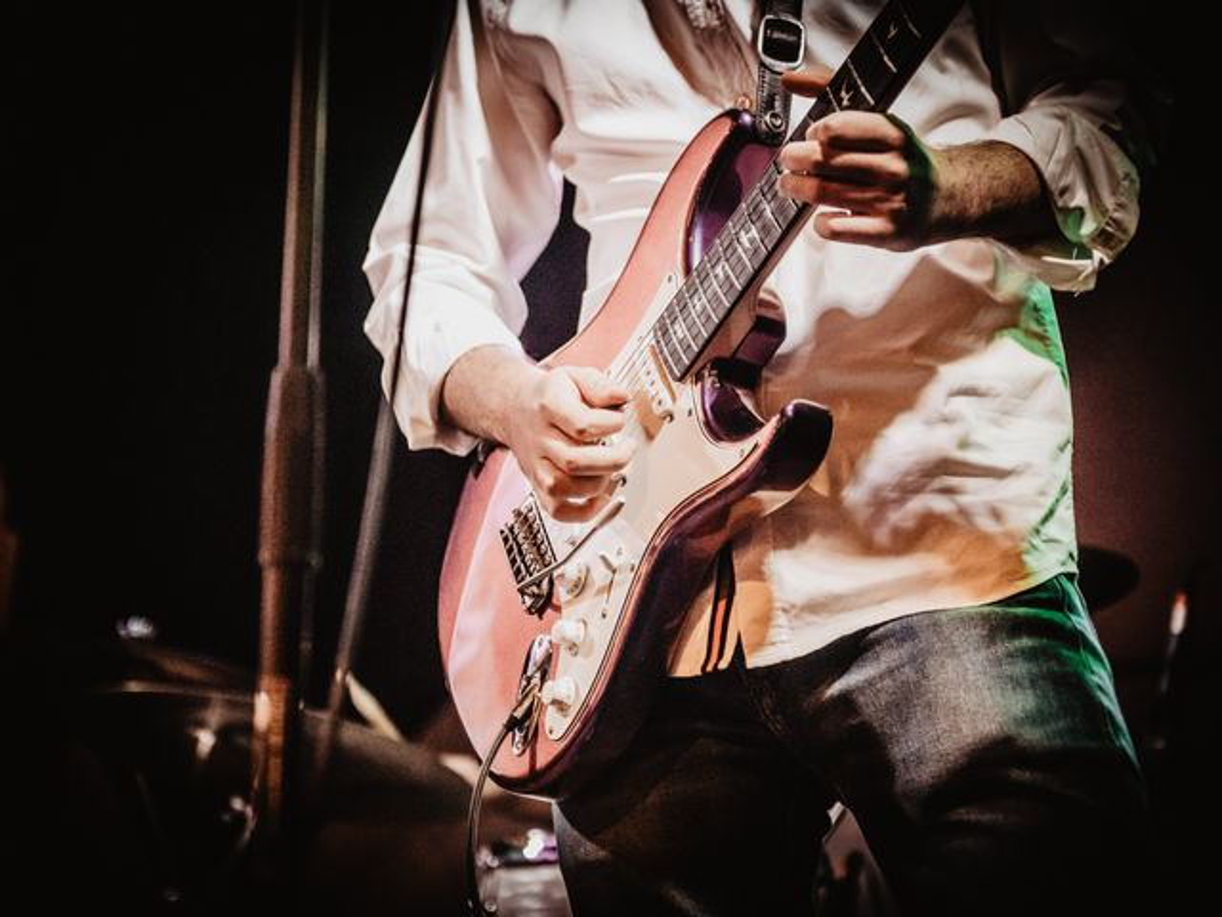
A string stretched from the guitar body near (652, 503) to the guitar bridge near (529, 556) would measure 5.2 inches.
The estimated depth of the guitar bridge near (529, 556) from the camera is 33.6 inches.
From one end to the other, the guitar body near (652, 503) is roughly 16.9 inches.
